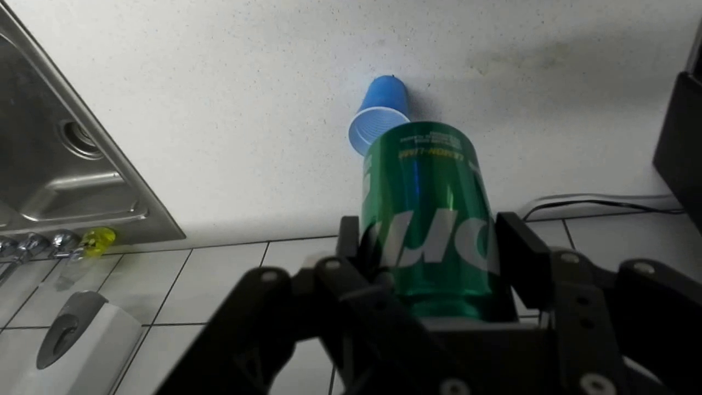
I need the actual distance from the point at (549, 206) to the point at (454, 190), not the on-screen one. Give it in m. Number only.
0.636
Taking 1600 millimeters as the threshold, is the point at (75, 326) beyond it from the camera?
no
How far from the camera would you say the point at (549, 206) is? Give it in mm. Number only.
711
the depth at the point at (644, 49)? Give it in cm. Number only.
51.2
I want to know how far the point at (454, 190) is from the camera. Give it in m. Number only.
0.154
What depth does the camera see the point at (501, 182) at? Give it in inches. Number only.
27.3
